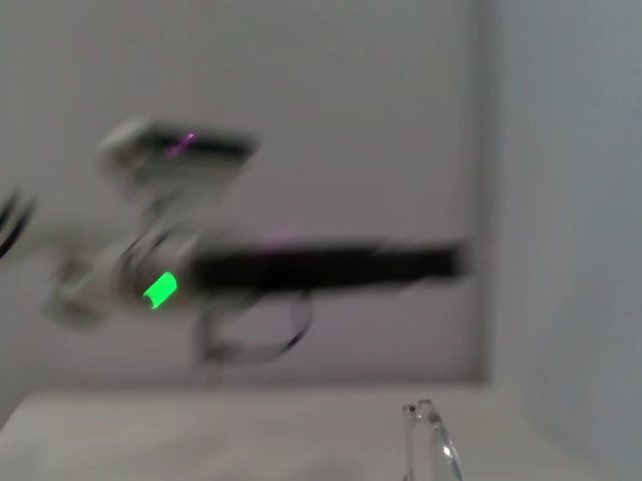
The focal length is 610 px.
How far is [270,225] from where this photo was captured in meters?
0.712

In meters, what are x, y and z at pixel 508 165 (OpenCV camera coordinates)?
(0.208, -0.088, 0.705)

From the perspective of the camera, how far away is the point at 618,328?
57.1 cm

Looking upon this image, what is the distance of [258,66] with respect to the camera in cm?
67.4

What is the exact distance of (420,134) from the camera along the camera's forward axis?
0.722 meters

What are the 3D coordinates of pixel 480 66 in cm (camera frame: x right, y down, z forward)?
(18.0, -20.7, 72.0)

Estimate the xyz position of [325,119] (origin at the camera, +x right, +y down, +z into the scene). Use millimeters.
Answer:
(-3, -141, 699)

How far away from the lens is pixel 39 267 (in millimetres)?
664

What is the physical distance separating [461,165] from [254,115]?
0.840 feet

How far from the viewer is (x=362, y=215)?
72.8 centimetres

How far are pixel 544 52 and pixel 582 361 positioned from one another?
1.055 feet

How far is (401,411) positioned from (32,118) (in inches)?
19.87

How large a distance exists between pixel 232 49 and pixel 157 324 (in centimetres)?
32.1

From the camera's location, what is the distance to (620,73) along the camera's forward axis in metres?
0.553

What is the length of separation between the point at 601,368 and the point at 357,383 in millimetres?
283

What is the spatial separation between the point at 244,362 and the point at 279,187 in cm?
21.5

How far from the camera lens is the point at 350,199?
721 mm

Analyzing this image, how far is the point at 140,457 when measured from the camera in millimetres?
555
